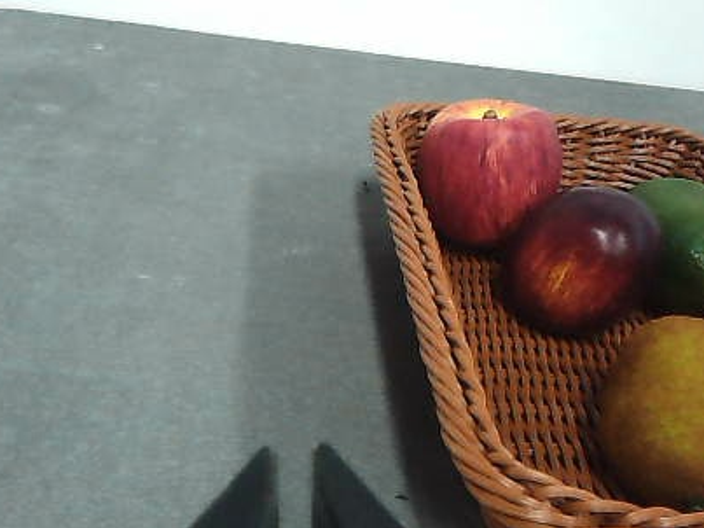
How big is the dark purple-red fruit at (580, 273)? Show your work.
Actual size ≈ 6.1 cm
Edges: (580, 187), (580, 333)
Size in the image = 333 − 187 = 146 px
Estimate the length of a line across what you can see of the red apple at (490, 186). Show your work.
Actual size ≈ 6.9 cm
Edges: (490, 100), (490, 243)
Size in the image = 243 − 100 = 143 px
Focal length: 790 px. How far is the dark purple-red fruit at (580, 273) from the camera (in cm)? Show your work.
Depth = focal length × actual size / size in the image = 790 × 6.1 / 146 = 33.0 cm
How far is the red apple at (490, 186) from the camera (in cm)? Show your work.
Depth = focal length × actual size / size in the image = 790 × 6.9 / 143 = 38.1 cm
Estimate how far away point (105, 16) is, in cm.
68.4
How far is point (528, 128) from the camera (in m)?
0.368
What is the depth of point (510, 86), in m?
0.671
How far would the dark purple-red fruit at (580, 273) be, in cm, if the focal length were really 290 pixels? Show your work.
Depth = focal length × actual size / size in the image = 290 × 6.1 / 146 = 12.1 cm
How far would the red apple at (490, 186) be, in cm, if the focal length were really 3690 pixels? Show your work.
Depth = focal length × actual size / size in the image = 3690 × 6.9 / 143 = 178.0 cm
